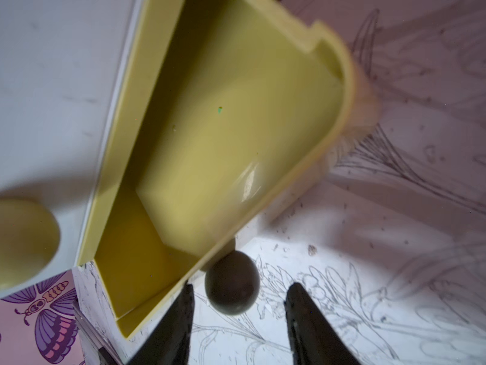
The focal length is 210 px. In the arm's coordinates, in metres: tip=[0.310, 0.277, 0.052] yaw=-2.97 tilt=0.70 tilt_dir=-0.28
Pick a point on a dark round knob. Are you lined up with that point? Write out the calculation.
Dark round knob: pixel (232, 286)
Where the gripper would land, going straight down: (254, 285)
Error right in the image ~ -0.009 m
Error up in the image ~ 0.001 m
Image right, in the arm's axes = (cos(yaw), sin(yaw)) = (cos(-2.97), sin(-2.97)) = (-0.985, -0.171)
Image up, in the arm's axes = (-sin(yaw), cos(yaw)) = (0.171, -0.985)
Move = error right * image right + error up * image up = -0.009 * (-0.985, -0.171) + 0.001 * (0.171, -0.985) = (0.009, 0.001) m
Goal = tip + move = (0.310, 0.277) + (0.009, 0.001) = (0.319, 0.278) m
Length of the move = sqrt(0.009**2 + 0.001**2) = 0.009 m
Lined up (within 0.02 m)? 0.009 < 0.02, so yes
